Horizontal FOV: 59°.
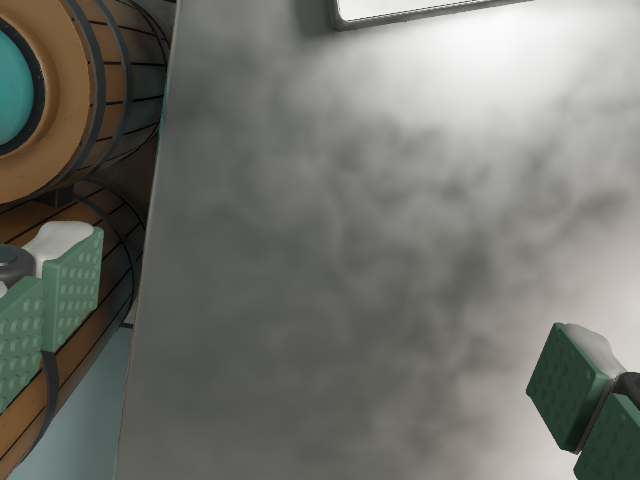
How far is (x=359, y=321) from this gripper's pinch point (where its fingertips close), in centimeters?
51.3

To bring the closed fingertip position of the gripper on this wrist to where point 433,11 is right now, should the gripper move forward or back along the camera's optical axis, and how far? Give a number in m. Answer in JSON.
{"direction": "forward", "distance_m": 0.335}

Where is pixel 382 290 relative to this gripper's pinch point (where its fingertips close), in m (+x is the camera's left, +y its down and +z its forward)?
(-0.069, 0.038, 0.496)

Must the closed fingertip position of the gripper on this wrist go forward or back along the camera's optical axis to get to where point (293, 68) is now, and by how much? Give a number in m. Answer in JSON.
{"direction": "forward", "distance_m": 0.425}

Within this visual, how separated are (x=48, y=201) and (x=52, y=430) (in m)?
1.000

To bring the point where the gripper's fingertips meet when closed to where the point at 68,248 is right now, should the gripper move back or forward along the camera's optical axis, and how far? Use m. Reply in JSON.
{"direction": "back", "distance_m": 0.022}

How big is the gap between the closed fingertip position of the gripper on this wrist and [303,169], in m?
0.464

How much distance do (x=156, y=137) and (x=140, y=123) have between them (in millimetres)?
332

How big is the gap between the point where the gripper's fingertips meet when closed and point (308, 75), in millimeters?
466

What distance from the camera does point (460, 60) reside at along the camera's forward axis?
576 mm

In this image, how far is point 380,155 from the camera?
601 millimetres

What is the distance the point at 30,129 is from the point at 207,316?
1.166ft

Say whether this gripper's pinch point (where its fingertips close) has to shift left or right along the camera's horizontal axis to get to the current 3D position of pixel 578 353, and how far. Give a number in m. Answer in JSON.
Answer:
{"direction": "right", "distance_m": 0.060}

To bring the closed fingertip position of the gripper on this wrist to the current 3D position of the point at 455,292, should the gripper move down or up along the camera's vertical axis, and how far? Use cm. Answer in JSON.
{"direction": "down", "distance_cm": 4.1}

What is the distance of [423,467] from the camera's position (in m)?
0.713

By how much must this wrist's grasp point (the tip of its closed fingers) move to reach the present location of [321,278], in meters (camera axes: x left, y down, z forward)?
(0.000, 0.024, 0.489)

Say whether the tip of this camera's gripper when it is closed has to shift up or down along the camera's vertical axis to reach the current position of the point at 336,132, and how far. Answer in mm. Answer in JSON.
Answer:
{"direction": "up", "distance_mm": 131}

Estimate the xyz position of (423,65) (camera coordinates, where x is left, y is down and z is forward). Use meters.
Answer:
(-0.105, -0.176, 0.577)

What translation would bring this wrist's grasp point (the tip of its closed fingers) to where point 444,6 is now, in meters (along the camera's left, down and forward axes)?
(-0.101, -0.210, 0.319)

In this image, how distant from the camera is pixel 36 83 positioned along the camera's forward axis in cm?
73.0
